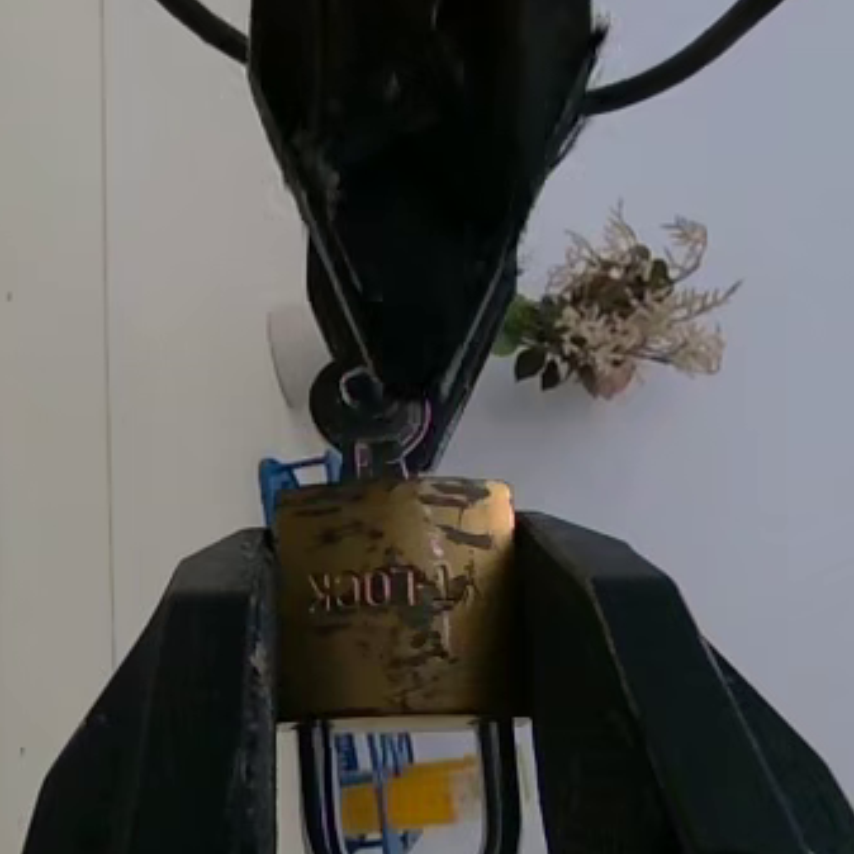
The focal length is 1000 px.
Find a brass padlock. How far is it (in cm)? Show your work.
Location: (396, 596)
Edges: (393, 477), (396, 715)
Size in the image = √((396 - 393)² + (715 - 477)²) = 238 px
True size ≈ 2.3 cm
Distance = focal length · true size / size in the image = 1000 · 2.3 / 238 = 9.7 cm
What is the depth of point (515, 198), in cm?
9.3
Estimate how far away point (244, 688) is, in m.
0.072
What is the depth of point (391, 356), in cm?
10.3
